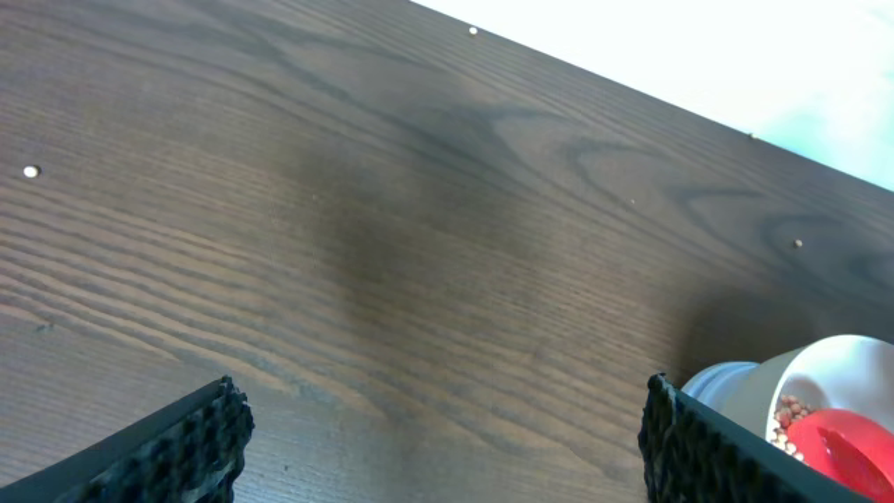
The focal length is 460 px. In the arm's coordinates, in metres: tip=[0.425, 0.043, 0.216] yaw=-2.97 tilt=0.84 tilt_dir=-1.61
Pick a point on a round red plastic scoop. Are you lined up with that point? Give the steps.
Round red plastic scoop: pixel (843, 440)
Spot straight below the gripper: (370, 420)
Offset right in the picture ≈ 0.277 m
Offset up in the picture ≈ -0.011 m
Picture right, in the arm's axes = (cos(yaw), sin(yaw)) = (cos(-2.97), sin(-2.97)) = (-0.985, -0.171)
Picture up, in the arm's axes = (-sin(yaw), cos(yaw)) = (0.171, -0.985)
Move = offset right × picture right + offset up × picture up = 0.277 × (-0.985, -0.171) + (-0.011) × (0.171, -0.985) = (-0.275, -0.037) m
Target = tip + move = (0.425, 0.043) + (-0.275, -0.037) = (0.150, 0.006) m
Length of the move = √((-0.275)² + (-0.037)²) = 0.277 m
Lined up (within 0.02 m)? 0.277 ≥ 0.02, so no
